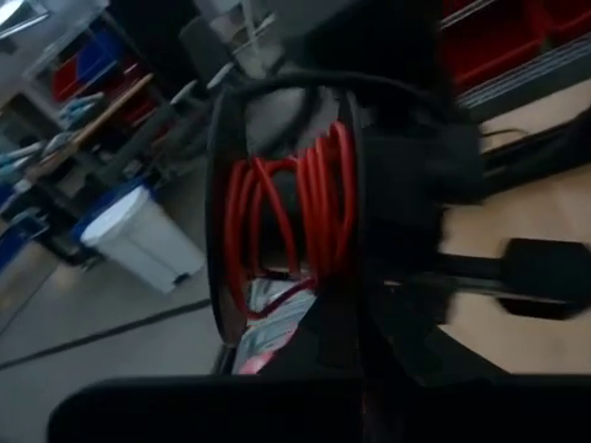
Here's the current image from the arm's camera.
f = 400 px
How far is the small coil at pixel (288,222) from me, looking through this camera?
roughly 0.11 meters
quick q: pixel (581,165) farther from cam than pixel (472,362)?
yes
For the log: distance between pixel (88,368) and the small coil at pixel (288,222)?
roughly 3.12 meters
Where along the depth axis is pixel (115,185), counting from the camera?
roughly 3.50 meters
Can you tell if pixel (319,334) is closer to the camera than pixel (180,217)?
yes
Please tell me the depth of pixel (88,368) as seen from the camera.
roughly 2.74 meters
